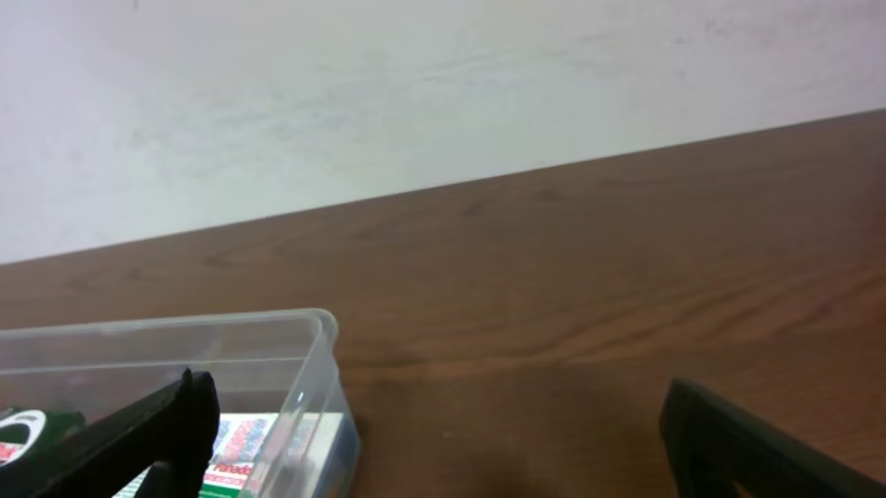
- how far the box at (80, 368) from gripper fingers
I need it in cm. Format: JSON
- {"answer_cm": 32}
